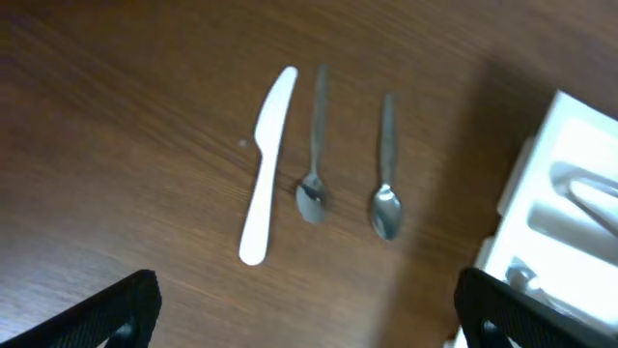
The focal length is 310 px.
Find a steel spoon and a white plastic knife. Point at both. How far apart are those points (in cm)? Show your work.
Steel spoon: pixel (387, 216), depth ≈ 28.3 cm
White plastic knife: pixel (271, 120), depth ≈ 27.5 cm
Offset across the image ≈ 13.4 cm
Depth offset = 28.3 - 27.5 = 0.8 cm
Straight-line distance = √(offset across the image² + depth offset²) = √(13.4² + 0.8²) = 13.4 cm
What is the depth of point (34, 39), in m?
0.254
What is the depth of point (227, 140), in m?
0.271
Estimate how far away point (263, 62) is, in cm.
27.6
